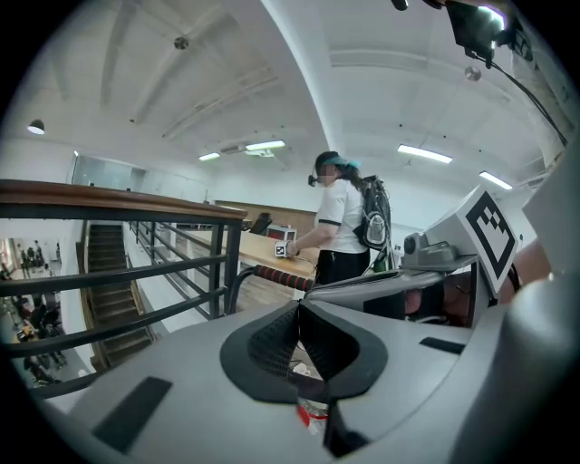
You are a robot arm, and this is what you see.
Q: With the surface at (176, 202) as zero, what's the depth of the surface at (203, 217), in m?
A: 0.11 metres
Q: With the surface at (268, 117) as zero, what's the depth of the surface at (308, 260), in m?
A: -1.81 metres
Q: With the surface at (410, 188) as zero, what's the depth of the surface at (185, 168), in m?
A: 1.43 metres
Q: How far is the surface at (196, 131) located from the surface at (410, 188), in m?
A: 6.85 metres
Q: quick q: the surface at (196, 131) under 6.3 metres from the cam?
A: yes
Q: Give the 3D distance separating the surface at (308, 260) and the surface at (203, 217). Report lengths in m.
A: 0.71 metres
